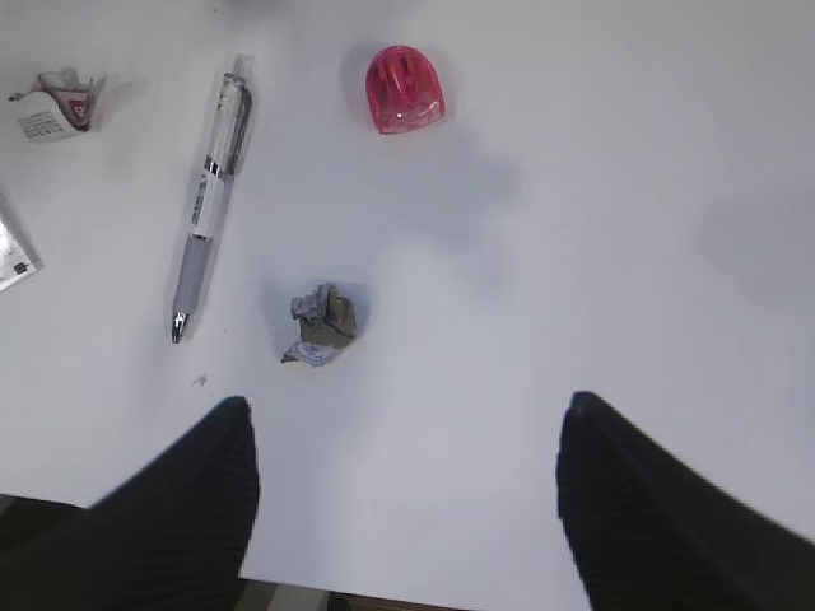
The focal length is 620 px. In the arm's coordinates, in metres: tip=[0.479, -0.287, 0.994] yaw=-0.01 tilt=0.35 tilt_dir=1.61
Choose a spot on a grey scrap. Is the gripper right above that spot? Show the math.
Grey scrap: pixel (324, 312)
Where the gripper would land: (404, 298)
Error right in the image ≈ -0.039 m
Error up in the image ≈ -0.004 m
Image right, in the arm's axes = (cos(yaw), sin(yaw)) = (cos(-0.01), sin(-0.01)) = (1.000, -0.010)
Image up, in the arm's axes = (-sin(yaw), cos(yaw)) = (0.010, 1.000)
Move = error right × image right + error up × image up = -0.039 × (1.000, -0.010) + (-0.004) × (0.010, 1.000) = (-0.039, -0.004) m
Target = tip + move = (0.479, -0.287) + (-0.039, -0.004) = (0.440, -0.291) m
Length of the move = √((-0.039)² + (-0.004)²) = 0.039 m
Lined up (within 0.02 m)? 0.039 ≥ 0.02, so no
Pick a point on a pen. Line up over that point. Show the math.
Pen: pixel (233, 111)
Where the gripper would land: (404, 298)
Error right in the image ≈ -0.086 m
Error up in the image ≈ 0.096 m
Image right, in the arm's axes = (cos(yaw), sin(yaw)) = (cos(-0.01), sin(-0.01)) = (1.000, -0.010)
Image up, in the arm's axes = (-sin(yaw), cos(yaw)) = (0.010, 1.000)
Move = error right × image right + error up × image up = -0.086 × (1.000, -0.010) + 0.096 × (0.010, 1.000) = (-0.085, 0.097) m
Target = tip + move = (0.479, -0.287) + (-0.085, 0.097) = (0.394, -0.190) m
Length of the move = √((-0.085)² + 0.097²) = 0.129 m
Already lined up (within 0.02 m)? 0.129 ≥ 0.02, so no
